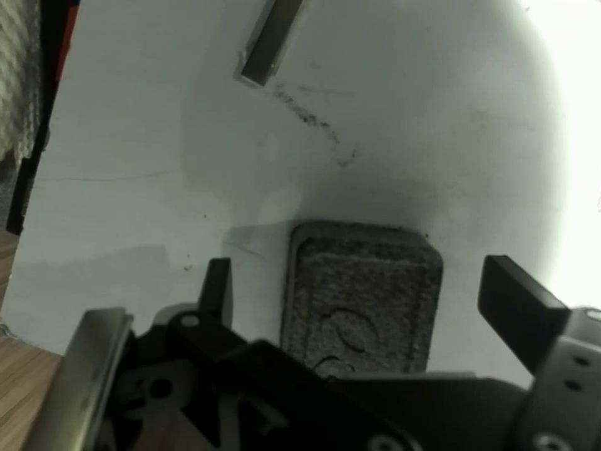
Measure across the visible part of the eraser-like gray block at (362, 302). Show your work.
Actual size ≈ 5.3 cm
Endpoints: (287, 294), (436, 310)
Size in pixels = √((436 − 287)² + (310 − 294)²) = 150 px
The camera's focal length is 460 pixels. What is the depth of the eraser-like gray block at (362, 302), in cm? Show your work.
Depth = focal length × actual size / size in pixels = 460 × 5.3 / 150 = 16.3 cm
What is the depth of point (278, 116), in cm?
17.5
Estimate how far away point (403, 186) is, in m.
0.18
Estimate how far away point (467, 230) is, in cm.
17.8
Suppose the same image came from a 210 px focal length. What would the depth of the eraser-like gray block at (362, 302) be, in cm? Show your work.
Depth = focal length × actual size / size in pixels = 210 × 5.3 / 150 = 7.4 cm
